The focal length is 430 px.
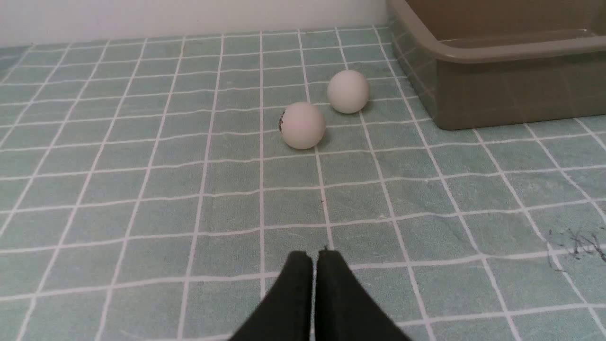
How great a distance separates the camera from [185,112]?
408mm

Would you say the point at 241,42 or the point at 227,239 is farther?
the point at 241,42

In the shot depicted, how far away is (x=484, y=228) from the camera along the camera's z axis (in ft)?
0.969

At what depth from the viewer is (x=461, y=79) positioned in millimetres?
333

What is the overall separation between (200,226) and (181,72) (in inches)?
9.19

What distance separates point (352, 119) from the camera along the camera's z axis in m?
0.399

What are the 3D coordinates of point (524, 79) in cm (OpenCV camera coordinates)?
(16.9, -7.4, 33.1)

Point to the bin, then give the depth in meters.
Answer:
(501, 90), 0.338 meters

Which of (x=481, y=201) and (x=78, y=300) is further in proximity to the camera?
(x=481, y=201)

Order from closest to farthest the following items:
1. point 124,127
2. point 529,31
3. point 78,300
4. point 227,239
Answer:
1. point 78,300
2. point 227,239
3. point 124,127
4. point 529,31

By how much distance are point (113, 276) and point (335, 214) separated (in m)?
0.151

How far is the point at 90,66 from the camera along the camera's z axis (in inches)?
18.77

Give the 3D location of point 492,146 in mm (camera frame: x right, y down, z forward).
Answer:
(159, -25, 364)

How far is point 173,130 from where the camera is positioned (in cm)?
38.6

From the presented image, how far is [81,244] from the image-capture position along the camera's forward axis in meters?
0.287

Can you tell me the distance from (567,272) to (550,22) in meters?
0.374

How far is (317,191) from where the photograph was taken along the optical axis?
1.070 feet

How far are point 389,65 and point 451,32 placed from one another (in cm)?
8.8
